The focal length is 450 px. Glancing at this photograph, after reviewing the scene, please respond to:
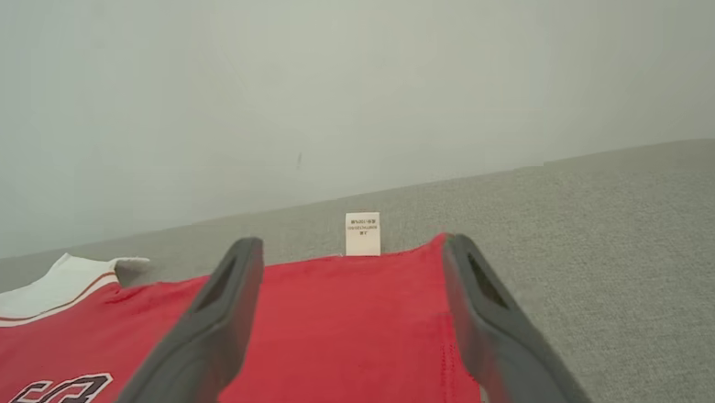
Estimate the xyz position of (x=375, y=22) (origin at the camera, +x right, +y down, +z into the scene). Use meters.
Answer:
(0.021, -0.213, 0.534)

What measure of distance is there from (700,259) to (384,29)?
0.40 meters

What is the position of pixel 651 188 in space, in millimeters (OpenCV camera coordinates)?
(239, -10, 358)

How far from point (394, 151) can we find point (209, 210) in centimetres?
28.5

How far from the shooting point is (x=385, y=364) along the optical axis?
0.25 metres

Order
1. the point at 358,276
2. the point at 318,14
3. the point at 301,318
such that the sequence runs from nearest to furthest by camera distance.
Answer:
the point at 301,318
the point at 358,276
the point at 318,14

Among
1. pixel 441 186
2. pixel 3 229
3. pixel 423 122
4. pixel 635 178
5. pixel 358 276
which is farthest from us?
pixel 3 229

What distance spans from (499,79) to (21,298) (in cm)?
54.9

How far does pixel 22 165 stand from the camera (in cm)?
65.4

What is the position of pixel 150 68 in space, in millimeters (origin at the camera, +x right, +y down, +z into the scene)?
(-265, -171, 577)

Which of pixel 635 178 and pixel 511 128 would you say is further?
pixel 511 128

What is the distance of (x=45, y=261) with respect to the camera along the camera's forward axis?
1.608 ft

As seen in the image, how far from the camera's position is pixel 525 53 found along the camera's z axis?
1.757ft

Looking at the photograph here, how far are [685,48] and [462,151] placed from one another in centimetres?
28.7

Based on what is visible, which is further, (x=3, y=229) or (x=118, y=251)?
(x=3, y=229)

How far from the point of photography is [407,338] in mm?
259

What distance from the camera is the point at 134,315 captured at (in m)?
0.34

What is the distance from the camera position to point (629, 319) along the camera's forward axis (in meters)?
0.24

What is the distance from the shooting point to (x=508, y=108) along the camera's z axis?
565 mm

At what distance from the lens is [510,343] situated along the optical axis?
7.7cm

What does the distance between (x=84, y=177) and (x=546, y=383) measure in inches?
28.58

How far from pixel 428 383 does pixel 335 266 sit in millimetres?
126

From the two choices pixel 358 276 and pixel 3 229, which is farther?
pixel 3 229
